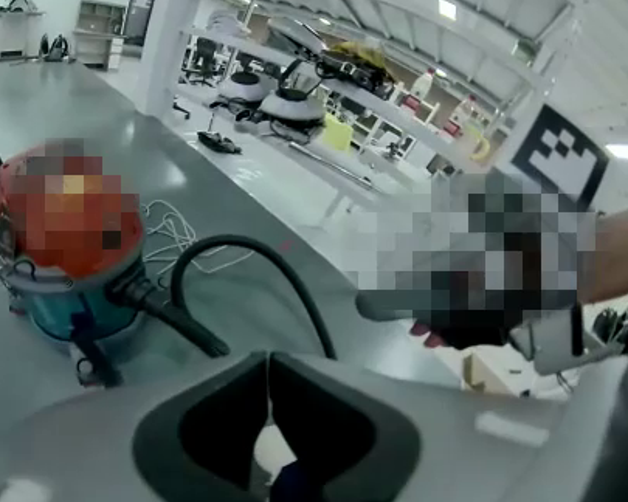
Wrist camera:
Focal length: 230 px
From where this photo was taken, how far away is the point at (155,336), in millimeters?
Close to 547 millimeters.
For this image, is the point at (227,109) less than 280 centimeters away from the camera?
yep
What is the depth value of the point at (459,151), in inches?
Roughly 36.7 inches from the viewpoint.
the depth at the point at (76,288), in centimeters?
I'd estimate 24.6 centimeters.
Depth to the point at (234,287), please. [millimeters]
It's 794 millimeters away.
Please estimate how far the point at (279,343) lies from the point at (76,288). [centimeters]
Estimated: 60.9 centimeters.
